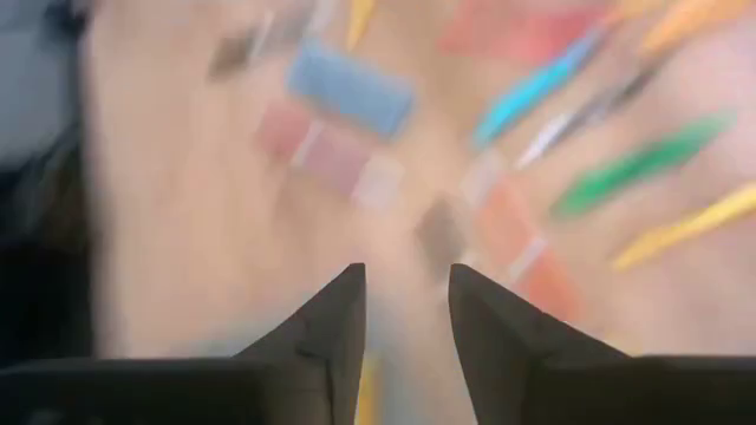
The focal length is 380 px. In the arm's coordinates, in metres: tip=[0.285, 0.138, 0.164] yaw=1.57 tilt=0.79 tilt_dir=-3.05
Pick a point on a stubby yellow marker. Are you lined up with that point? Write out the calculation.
Stubby yellow marker: pixel (691, 19)
Spot straight below the gripper: (411, 343)
Gap right in the picture ≈ 0.276 m
Gap up in the picture ≈ 0.291 m
Picture right, in the arm's axes = (cos(yaw), sin(yaw)) = (cos(1.57), sin(1.57)) = (0.001, 1.000)
Picture up, in the arm's axes = (-sin(yaw), cos(yaw)) = (-1.000, 0.001)
Move = gap right · picture right + gap up · picture up = 0.276 · (0.001, 1.000) + 0.291 · (-1.000, 0.001) = (-0.291, 0.276) m
Goal = tip + move = (0.285, 0.138) + (-0.291, 0.276) = (-0.006, 0.414) m
Length of the move = √((-0.291)² + 0.276²) = 0.401 m
Lined up (within 0.02 m)? 0.401 ≥ 0.02, so no
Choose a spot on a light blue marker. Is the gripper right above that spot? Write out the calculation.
Light blue marker: pixel (515, 104)
Spot straight below the gripper: (411, 343)
Gap right in the picture ≈ 0.096 m
Gap up in the picture ≈ 0.193 m
Picture right, in the arm's axes = (cos(yaw), sin(yaw)) = (cos(1.57), sin(1.57)) = (0.001, 1.000)
Picture up, in the arm's axes = (-sin(yaw), cos(yaw)) = (-1.000, 0.001)
Move = gap right · picture right + gap up · picture up = 0.096 · (0.001, 1.000) + 0.193 · (-1.000, 0.001) = (-0.193, 0.096) m
Goal = tip + move = (0.285, 0.138) + (-0.193, 0.096) = (0.092, 0.234) m
Length of the move = √((-0.193)² + 0.096²) = 0.216 m
Lined up (within 0.02 m)? 0.216 ≥ 0.02, so no
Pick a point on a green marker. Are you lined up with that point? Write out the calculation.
Green marker: pixel (670, 151)
Spot straight below the gripper: (411, 343)
Gap right in the picture ≈ 0.216 m
Gap up in the picture ≈ 0.147 m
Picture right, in the arm's axes = (cos(yaw), sin(yaw)) = (cos(1.57), sin(1.57)) = (0.001, 1.000)
Picture up, in the arm's axes = (-sin(yaw), cos(yaw)) = (-1.000, 0.001)
Move = gap right · picture right + gap up · picture up = 0.216 · (0.001, 1.000) + 0.147 · (-1.000, 0.001) = (-0.147, 0.216) m
Goal = tip + move = (0.285, 0.138) + (-0.147, 0.216) = (0.138, 0.354) m
Length of the move = √((-0.147)² + 0.216²) = 0.261 m
Lined up (within 0.02 m)? 0.261 ≥ 0.02, so no
